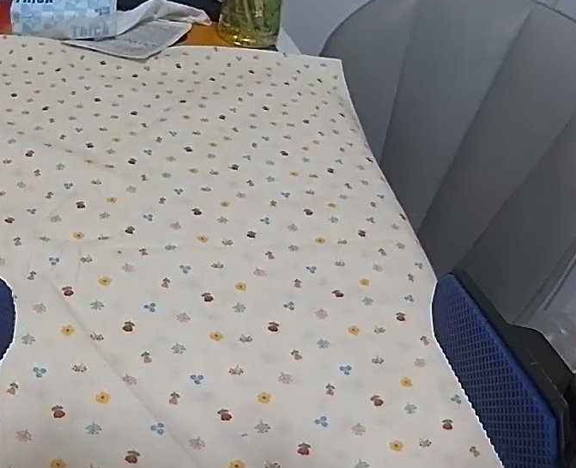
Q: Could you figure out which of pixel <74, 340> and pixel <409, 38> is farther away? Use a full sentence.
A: Ranking pixel <74, 340> and pixel <409, 38> by depth, the farther comes out as pixel <409, 38>.
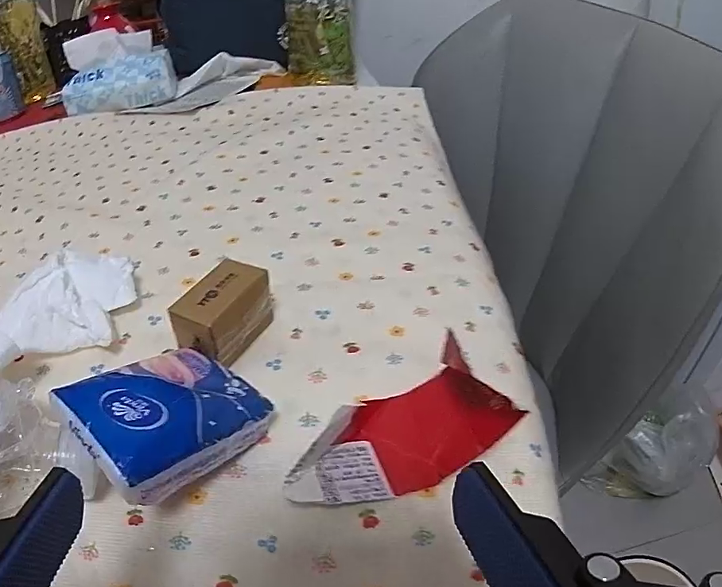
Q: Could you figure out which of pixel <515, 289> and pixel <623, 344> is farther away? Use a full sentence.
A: Ranking pixel <515, 289> and pixel <623, 344> by depth, the farther comes out as pixel <515, 289>.
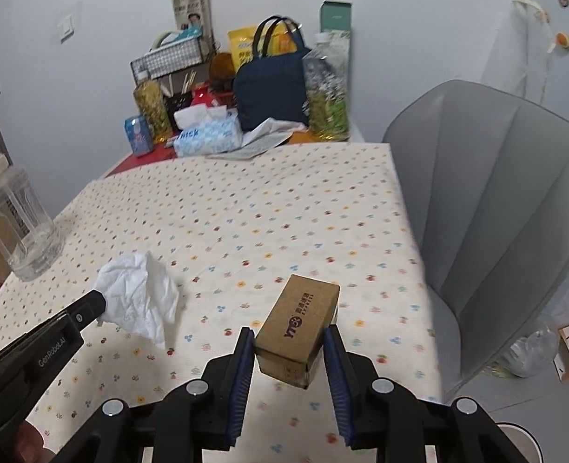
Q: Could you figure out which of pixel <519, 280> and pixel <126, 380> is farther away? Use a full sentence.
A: Ranking pixel <519, 280> and pixel <126, 380> by depth, the farther comes out as pixel <519, 280>.
